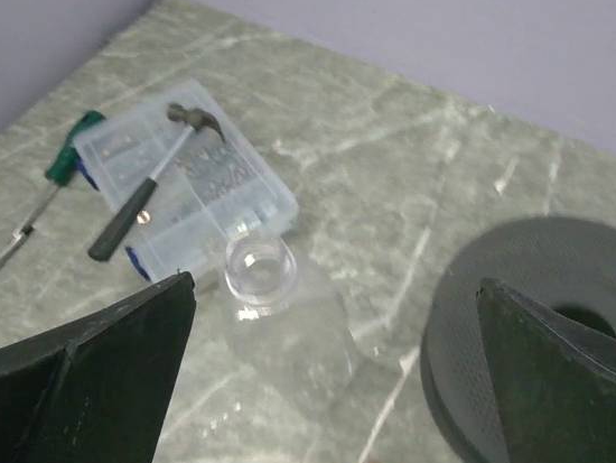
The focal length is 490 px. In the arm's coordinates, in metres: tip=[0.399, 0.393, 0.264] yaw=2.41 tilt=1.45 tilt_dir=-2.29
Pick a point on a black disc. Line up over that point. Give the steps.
Black disc: at (568, 259)
Where the gripper would land: (368, 435)
Error right in the picture: about 0.150 m
Error up in the picture: about 0.107 m
Picture right, in the arm's axes = (cos(yaw), sin(yaw)) = (cos(2.41), sin(2.41)) = (-0.744, 0.668)
Picture up, in the arm's axes = (-sin(yaw), cos(yaw)) = (-0.668, -0.744)
Move = error right * picture right + error up * picture up = 0.150 * (-0.744, 0.668) + 0.107 * (-0.668, -0.744) = (-0.183, 0.021) m
Goal = tip + move = (0.399, 0.393) + (-0.183, 0.021) = (0.216, 0.414) m
Length of the move = sqrt((-0.183)^2 + 0.021^2) = 0.184 m
Lined up before the move (within 0.02 m)? 0.184 >= 0.02, so no
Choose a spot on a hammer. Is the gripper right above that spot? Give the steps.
Hammer: at (193, 117)
Where the gripper would land: (368, 435)
Error right in the picture: about -0.157 m
Error up in the picture: about 0.263 m
Picture right, in the arm's axes = (cos(yaw), sin(yaw)) = (cos(2.41), sin(2.41)) = (-0.744, 0.668)
Picture up, in the arm's axes = (-sin(yaw), cos(yaw)) = (-0.668, -0.744)
Move = error right * picture right + error up * picture up = -0.157 * (-0.744, 0.668) + 0.263 * (-0.668, -0.744) = (-0.059, -0.301) m
Goal = tip + move = (0.399, 0.393) + (-0.059, -0.301) = (0.340, 0.092) m
Length of the move = sqrt((-0.059)^2 + (-0.301)^2) = 0.307 m
Lined up (within 0.02 m)? 0.307 >= 0.02, so no
